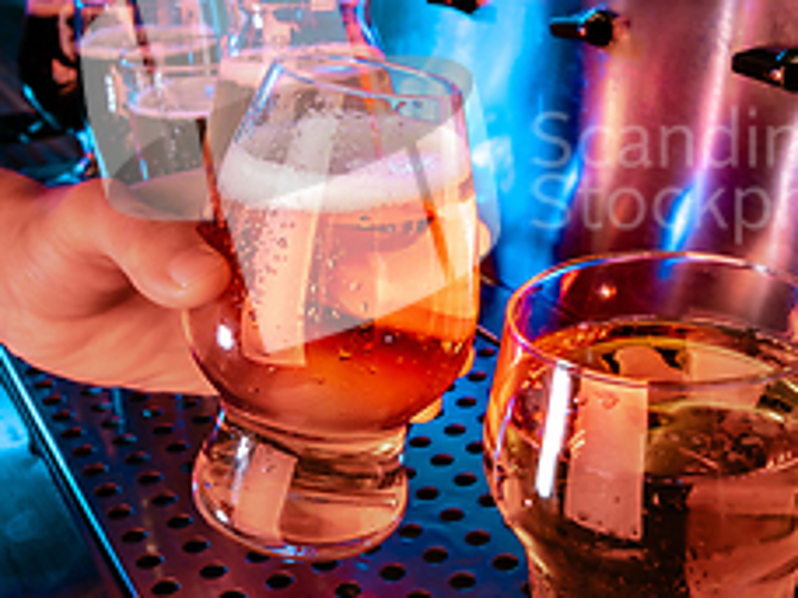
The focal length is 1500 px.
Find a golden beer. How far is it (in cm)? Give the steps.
Pixel: (334, 302)
Endpoints: (292, 550), (372, 61)
Size in the image = √((372 − 292)² + (550 − 61)²) = 496 px
Real size ≈ 13.9 cm
Depth = focal length × real size ÷ size in the image = 1500 × 13.9 ÷ 496 = 42.0 cm
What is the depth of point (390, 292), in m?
0.412
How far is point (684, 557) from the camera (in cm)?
35.7
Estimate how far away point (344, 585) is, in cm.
48.1
